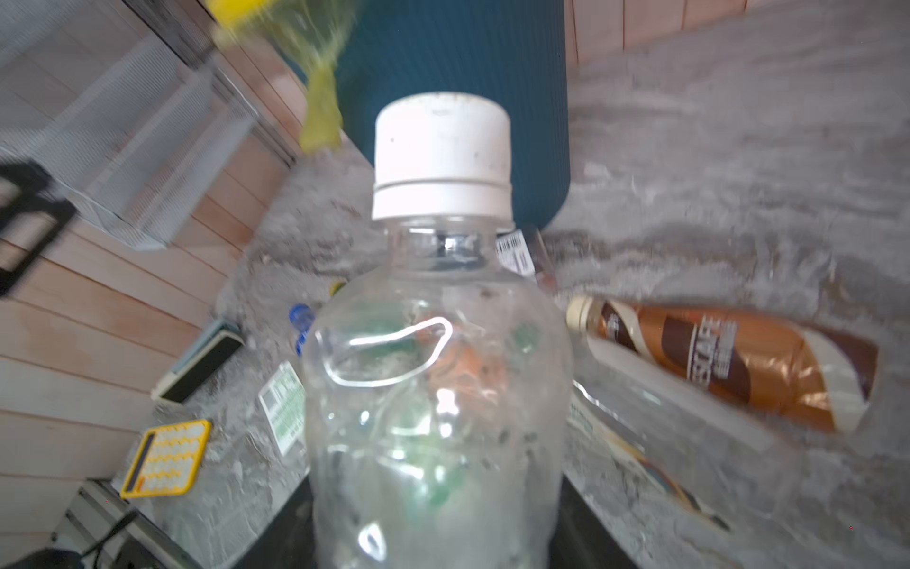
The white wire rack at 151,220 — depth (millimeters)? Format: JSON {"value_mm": 513}
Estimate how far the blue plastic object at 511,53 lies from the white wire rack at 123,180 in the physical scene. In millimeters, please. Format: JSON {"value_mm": 629}
